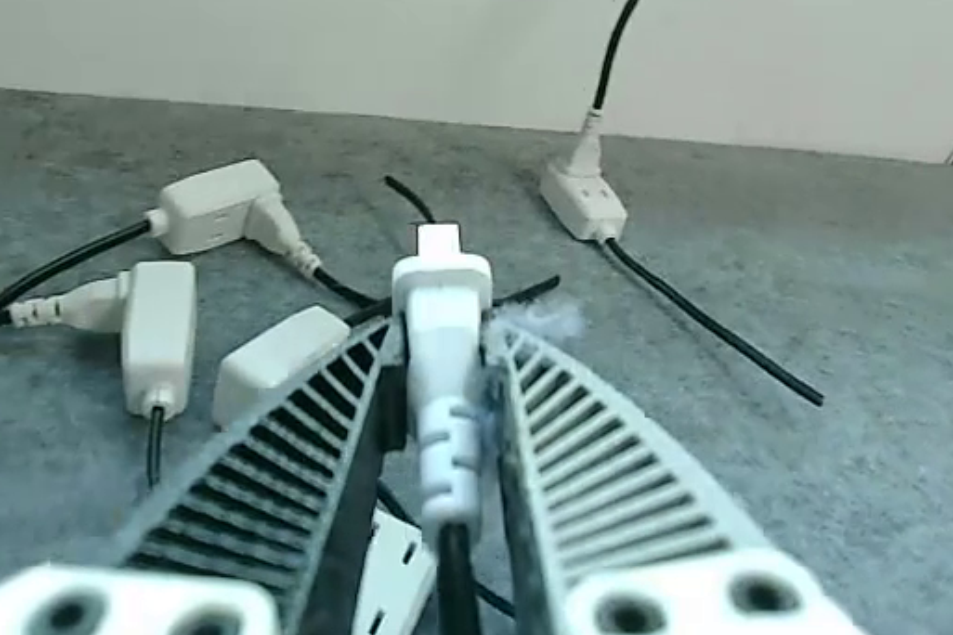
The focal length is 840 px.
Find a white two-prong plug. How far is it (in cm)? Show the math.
Position in the image: (574, 190)
Edges: (540, 190), (601, 175)
Span in the image = sqrt((601 - 540)^2 + (190 - 175)^2) = 63 px
Real span ≈ 3.6 cm
Distance from the camera = focal length * real span / span in the image = 840 * 3.6 / 63 = 48.0 cm
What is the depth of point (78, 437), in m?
0.26
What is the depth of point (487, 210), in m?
0.46
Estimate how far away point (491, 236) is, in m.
0.44
